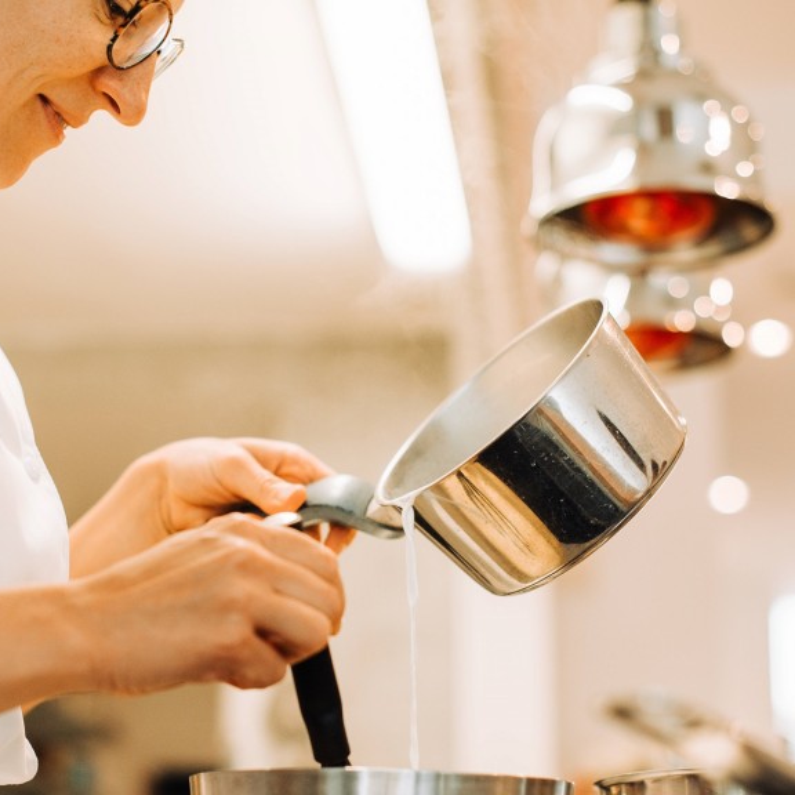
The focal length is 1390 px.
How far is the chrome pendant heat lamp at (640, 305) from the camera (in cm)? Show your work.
Endpoints: (548, 301), (741, 324)
Actual size ≈ 35.3 cm
Size in pixels = √((741 − 548)² + (324 − 301)²) = 194 px
Distance from the camera = focal length × actual size ÷ size in pixels = 1390 × 35.3 ÷ 194 = 252.9 cm
